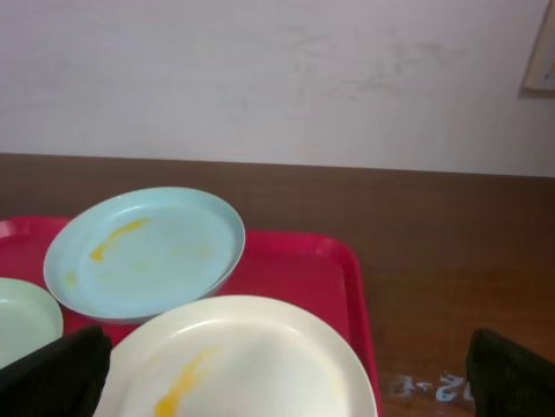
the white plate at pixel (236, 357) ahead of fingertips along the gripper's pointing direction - 13.7 cm
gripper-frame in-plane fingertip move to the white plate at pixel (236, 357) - left by 3.8 cm, then down by 14.9 cm
